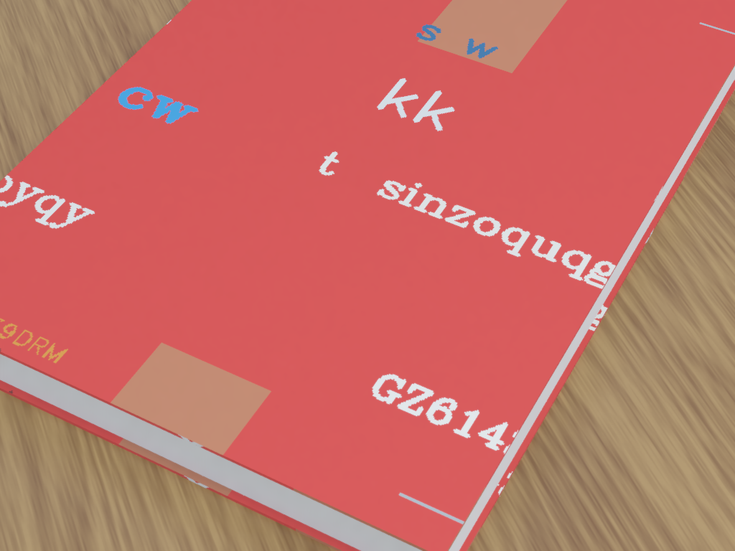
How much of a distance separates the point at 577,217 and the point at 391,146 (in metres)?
0.054

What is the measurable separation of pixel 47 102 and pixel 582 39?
156 mm

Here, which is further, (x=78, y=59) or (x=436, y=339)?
(x=78, y=59)

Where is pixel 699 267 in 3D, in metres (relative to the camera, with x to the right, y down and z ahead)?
(0.087, -0.002, 0.375)

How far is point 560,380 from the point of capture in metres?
0.348

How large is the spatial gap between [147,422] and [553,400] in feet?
0.317

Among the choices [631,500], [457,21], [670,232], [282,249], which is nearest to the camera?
[631,500]

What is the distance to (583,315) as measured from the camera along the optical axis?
341 mm

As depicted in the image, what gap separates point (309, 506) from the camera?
31.3 cm

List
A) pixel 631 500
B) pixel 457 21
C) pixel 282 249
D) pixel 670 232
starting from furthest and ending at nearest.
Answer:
1. pixel 457 21
2. pixel 670 232
3. pixel 282 249
4. pixel 631 500

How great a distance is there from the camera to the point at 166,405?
32.2cm

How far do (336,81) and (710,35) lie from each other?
11.0 cm

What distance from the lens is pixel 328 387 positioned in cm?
32.6

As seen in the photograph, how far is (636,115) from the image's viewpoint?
391 millimetres

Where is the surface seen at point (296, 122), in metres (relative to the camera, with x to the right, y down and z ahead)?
(-0.019, -0.041, 0.389)

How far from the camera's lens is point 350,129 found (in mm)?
387

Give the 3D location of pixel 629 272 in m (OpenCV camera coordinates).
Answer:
(0.068, -0.001, 0.374)

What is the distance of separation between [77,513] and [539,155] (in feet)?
0.496

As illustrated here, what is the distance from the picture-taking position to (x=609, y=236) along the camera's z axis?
1.180 feet

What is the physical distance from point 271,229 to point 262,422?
2.38 inches

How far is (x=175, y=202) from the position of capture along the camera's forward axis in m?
0.367

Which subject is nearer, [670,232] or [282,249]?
[282,249]
